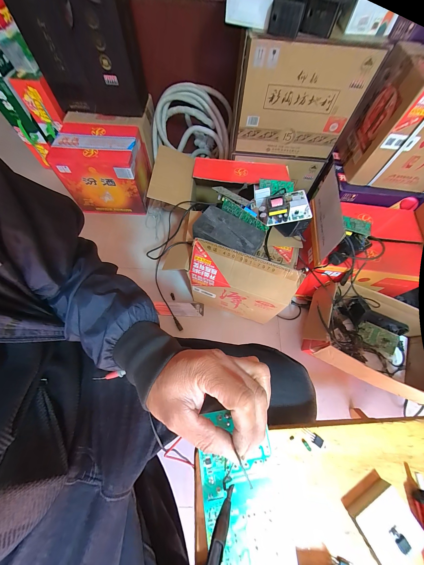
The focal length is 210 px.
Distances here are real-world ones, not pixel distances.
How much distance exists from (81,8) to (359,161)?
974mm

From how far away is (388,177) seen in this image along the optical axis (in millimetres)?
696

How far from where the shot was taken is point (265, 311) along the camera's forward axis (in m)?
0.695

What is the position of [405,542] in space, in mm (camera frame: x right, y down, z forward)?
(182, 245, 194)

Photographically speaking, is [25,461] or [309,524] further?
[25,461]

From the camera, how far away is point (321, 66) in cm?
57.7

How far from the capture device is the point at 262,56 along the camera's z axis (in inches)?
22.63

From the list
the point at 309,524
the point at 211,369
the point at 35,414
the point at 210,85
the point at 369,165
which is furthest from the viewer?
the point at 210,85

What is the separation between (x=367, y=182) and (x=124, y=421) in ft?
3.194

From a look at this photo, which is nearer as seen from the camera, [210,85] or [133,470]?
[133,470]

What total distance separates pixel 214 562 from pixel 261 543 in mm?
59

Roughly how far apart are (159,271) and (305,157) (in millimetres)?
760

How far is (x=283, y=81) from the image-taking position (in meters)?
0.599

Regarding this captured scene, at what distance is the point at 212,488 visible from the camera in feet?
0.621

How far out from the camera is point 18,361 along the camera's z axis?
0.234 meters

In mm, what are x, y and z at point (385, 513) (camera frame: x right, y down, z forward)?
(171, 229, 204)

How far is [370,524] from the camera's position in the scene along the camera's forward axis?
0.200 metres

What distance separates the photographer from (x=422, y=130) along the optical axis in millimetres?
565

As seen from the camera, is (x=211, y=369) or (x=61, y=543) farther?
(x=61, y=543)

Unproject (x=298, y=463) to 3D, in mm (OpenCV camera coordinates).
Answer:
(97, 204, 232)

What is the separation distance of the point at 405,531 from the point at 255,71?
0.993 metres

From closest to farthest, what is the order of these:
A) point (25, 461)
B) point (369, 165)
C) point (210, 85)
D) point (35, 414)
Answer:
point (25, 461) → point (35, 414) → point (369, 165) → point (210, 85)

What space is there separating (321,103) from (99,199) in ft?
3.125
